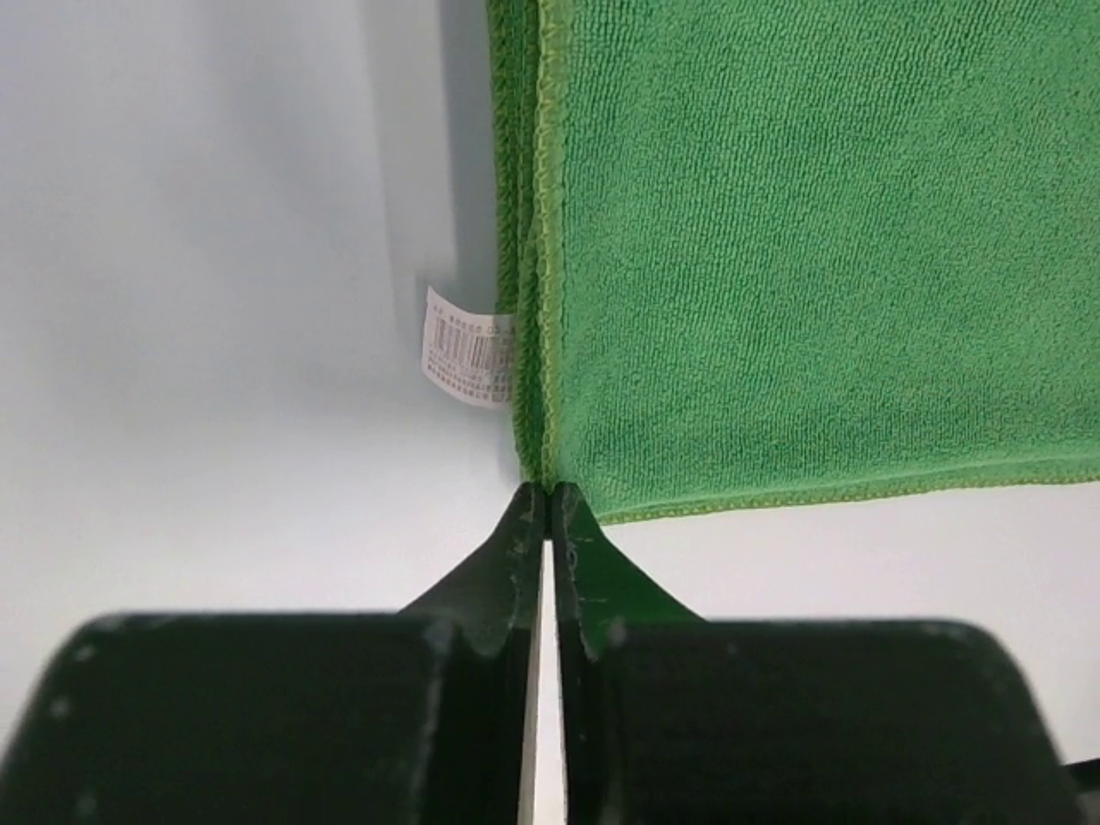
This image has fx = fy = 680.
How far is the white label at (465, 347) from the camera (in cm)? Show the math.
Real size ≈ 2.1 cm
Edges: (421, 344), (513, 351)
Size in the image = sqrt((513 - 421)^2 + (351 - 344)^2) = 92 px
Depth = focal length * real size / size in the image = 680 * 2.1 / 92 = 15.5 cm
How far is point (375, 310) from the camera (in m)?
0.150
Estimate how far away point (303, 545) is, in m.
0.175
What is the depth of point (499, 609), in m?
0.080
